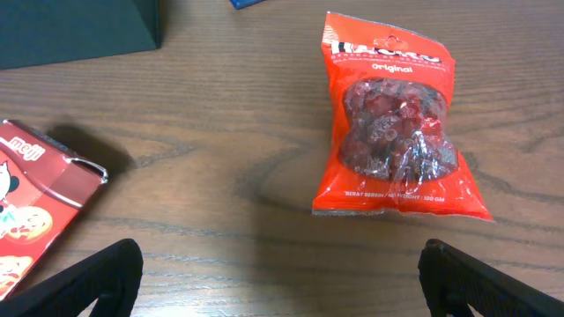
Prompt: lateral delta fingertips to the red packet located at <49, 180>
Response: left 13.3cm

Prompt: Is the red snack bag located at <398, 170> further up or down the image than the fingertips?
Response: up

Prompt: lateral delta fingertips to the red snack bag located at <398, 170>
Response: right 7.6cm

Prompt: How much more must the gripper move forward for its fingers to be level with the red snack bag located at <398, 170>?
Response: 9.1cm

